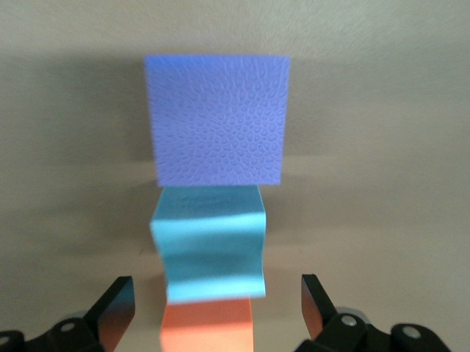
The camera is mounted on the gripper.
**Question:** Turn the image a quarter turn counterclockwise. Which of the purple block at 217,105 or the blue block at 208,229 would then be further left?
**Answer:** The purple block.

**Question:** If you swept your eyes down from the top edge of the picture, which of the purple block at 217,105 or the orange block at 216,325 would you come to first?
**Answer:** The purple block.

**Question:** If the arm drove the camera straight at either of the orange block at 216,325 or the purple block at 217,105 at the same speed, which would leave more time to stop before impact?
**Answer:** The orange block.

